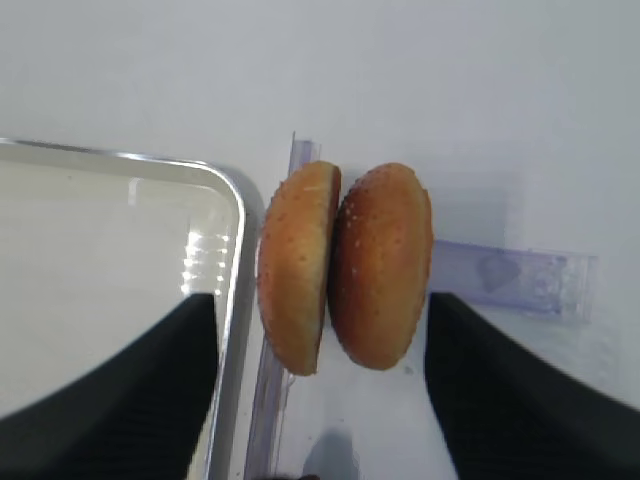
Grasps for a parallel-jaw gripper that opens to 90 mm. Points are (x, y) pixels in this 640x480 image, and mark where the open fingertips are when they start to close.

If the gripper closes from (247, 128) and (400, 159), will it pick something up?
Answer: No

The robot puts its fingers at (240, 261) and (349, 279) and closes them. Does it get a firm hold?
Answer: Yes

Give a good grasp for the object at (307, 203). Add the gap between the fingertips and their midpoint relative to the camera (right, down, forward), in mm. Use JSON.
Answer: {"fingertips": [[235, 258], [353, 270]], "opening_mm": 50, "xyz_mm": [-12, 17, 205]}

